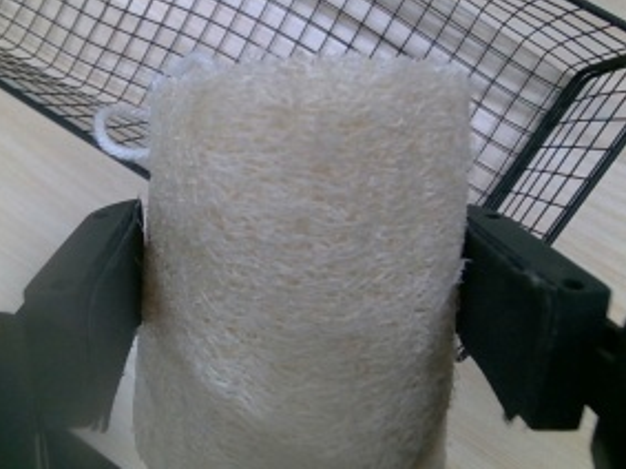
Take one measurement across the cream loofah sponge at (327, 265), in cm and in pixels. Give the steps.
Physical size ≈ 5.3 cm
Edge pixels: (147, 256), (459, 272)
Size in pixels = √((459 - 147)² + (272 - 256)²) = 312 px
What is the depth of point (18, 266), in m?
0.320
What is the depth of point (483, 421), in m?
0.269
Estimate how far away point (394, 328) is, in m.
0.074
